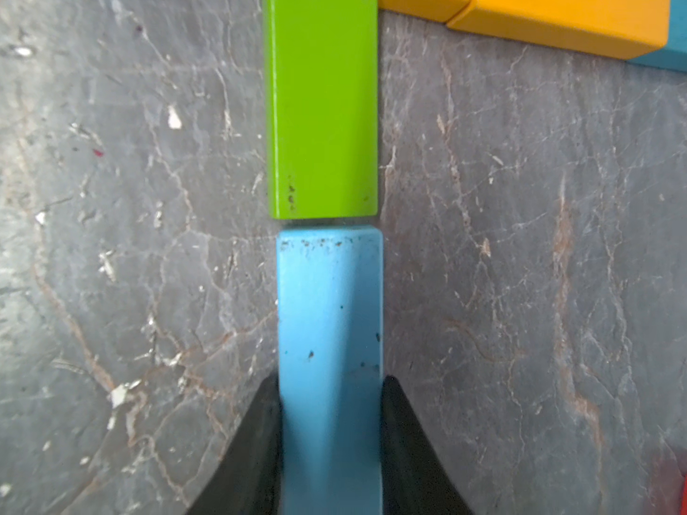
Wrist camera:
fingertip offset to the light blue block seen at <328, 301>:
Left by 1 millimeter, up by 33 millimeters, forward by 4 millimeters
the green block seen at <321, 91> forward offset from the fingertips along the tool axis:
27 millimeters
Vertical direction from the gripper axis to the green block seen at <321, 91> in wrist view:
Up
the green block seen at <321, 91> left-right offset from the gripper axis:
Left by 4 millimeters
